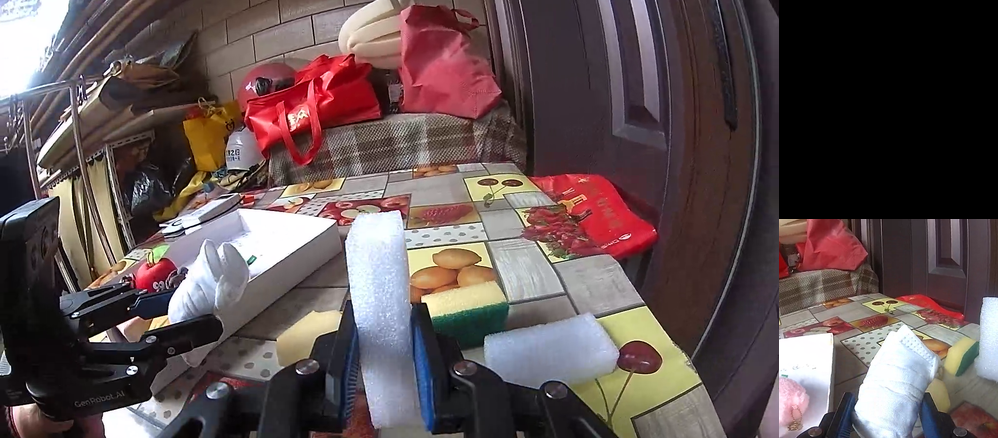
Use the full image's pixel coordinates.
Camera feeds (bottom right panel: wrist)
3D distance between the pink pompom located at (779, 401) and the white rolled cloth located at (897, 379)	138 mm.
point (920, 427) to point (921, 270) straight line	826 mm.
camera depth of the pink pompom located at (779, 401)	155 mm.
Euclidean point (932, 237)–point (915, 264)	177 mm.
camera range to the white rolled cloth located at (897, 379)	100 mm.
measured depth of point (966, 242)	640 mm.
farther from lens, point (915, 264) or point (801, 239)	Point (915, 264).
